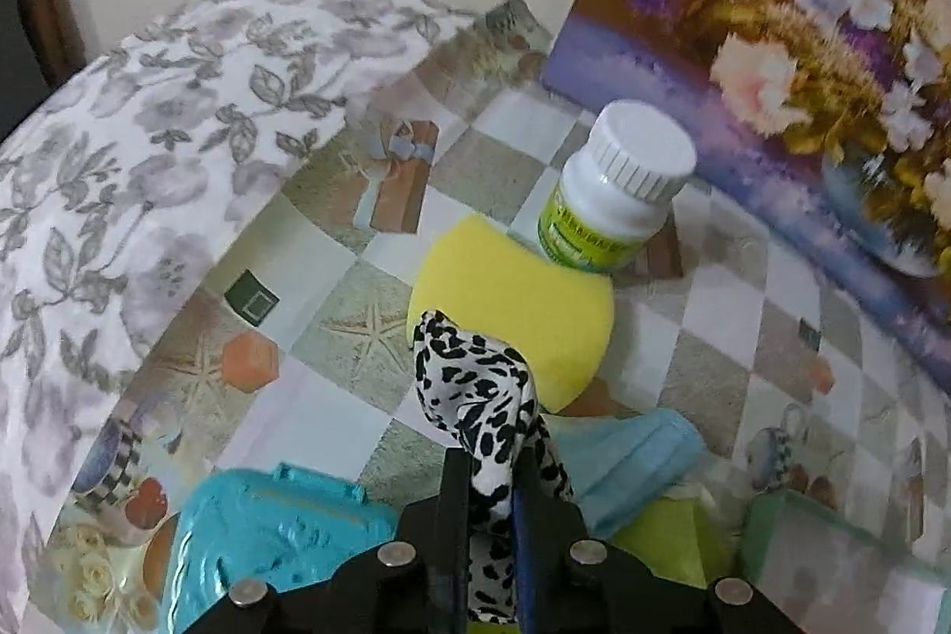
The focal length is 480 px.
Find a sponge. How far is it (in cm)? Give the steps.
Location: (555, 313)
Endpoints: (421, 265), (603, 356)
Span in pixels = sqrt((603 - 421)^2 + (356 - 265)^2) = 203 px
True span ≈ 10.1 cm
Distance = focal length * true span / span in pixels = 480 * 10.1 / 203 = 23.9 cm
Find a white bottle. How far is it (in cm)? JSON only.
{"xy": [611, 198], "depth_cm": 21.0}
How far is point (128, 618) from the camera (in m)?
0.154
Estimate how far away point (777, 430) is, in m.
0.270
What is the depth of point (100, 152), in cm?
24.9
